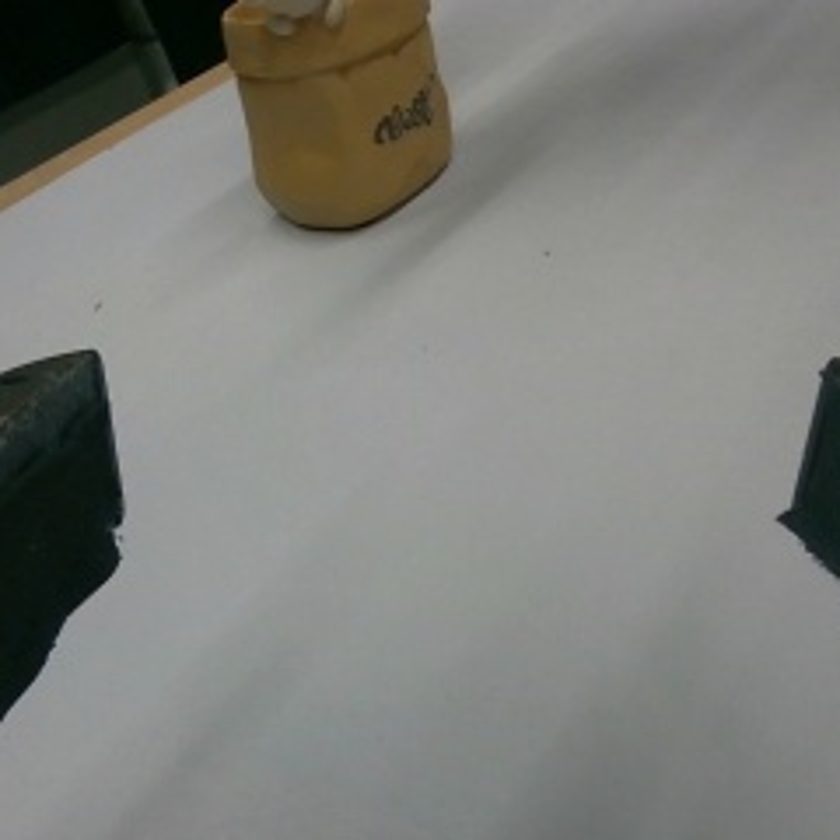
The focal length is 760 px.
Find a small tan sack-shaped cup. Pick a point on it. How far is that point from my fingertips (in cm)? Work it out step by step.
Where the fingertips would meet: at (471, 463), depth ≈ 11.2 cm
Small tan sack-shaped cup: at (337, 68), depth ≈ 26.0 cm
Forward = object depth − fingertip depth = 26.0 − 11.2 = 14.8 cm
Right of the fingertips ≈ -3.2 cm
Down from the fingertips ≈ -12.7 cm
Distance = √(forward² + right² + down²) = √(14.8² + (-3.2)² + (-12.7)²) = 19.8 cm
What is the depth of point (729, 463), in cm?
17.9
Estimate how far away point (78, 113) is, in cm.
167.8
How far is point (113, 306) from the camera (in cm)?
29.9
